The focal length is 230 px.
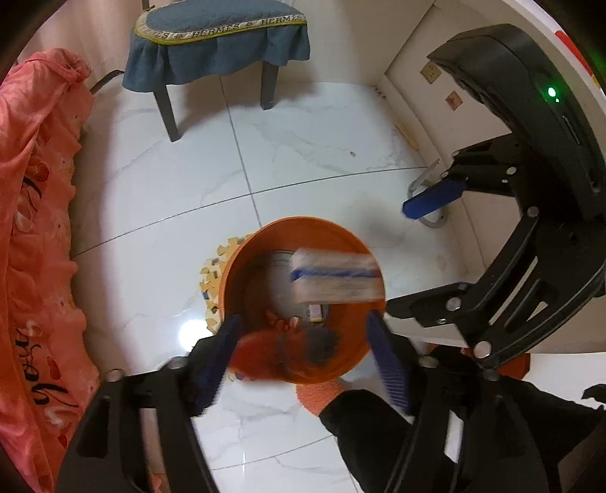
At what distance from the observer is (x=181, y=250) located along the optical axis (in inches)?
22.67

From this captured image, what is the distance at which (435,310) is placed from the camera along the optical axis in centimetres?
10.3

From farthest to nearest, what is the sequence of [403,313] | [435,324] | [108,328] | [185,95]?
[185,95]
[108,328]
[403,313]
[435,324]

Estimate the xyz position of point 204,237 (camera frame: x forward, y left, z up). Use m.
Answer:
(0.597, 0.263, 0.065)

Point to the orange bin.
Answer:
(242, 266)

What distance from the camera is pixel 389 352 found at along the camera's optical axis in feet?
0.25

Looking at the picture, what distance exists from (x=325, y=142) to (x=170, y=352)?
81.5cm

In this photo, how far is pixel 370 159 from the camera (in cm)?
76.7

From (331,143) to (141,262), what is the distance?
719mm

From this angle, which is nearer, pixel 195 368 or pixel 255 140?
pixel 195 368

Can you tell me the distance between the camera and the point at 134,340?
49.8cm

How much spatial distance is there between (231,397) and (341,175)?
74.6 centimetres

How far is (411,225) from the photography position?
2.468ft

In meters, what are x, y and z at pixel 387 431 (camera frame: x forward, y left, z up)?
(0.337, -0.166, -0.326)

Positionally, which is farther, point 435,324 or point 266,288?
point 266,288

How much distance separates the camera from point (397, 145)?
0.82 metres

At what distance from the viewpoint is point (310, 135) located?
0.73 m

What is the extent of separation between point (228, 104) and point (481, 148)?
859 millimetres
